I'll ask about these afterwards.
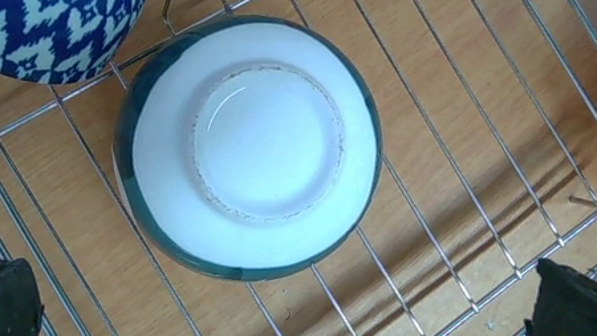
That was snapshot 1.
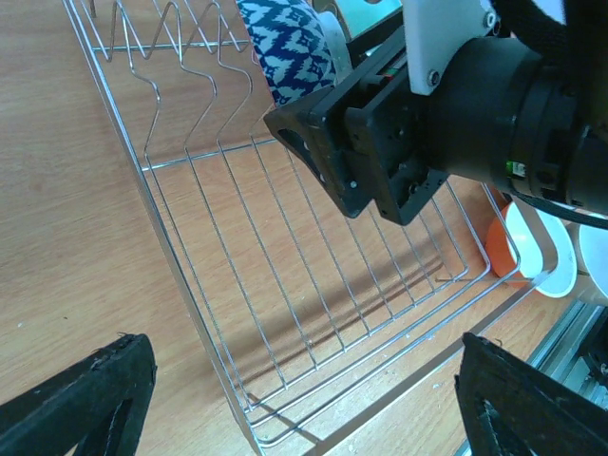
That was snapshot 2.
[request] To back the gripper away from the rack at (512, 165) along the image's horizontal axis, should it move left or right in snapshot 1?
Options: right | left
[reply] left
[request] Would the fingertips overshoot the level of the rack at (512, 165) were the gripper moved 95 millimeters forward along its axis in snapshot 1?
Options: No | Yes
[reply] No
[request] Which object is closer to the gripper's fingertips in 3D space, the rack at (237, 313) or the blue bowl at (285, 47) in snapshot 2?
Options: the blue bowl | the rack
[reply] the blue bowl
